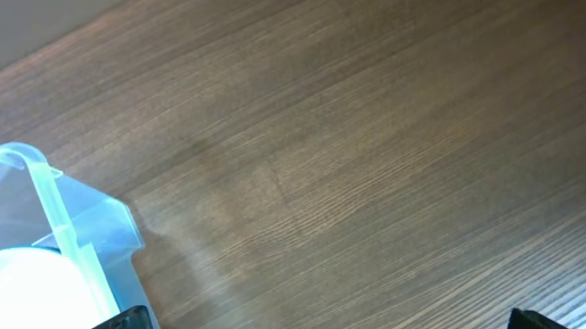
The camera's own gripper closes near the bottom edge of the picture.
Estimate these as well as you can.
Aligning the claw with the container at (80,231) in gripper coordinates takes 21.0 cm to the left and 8.2 cm down.
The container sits 29.6 cm from the camera.
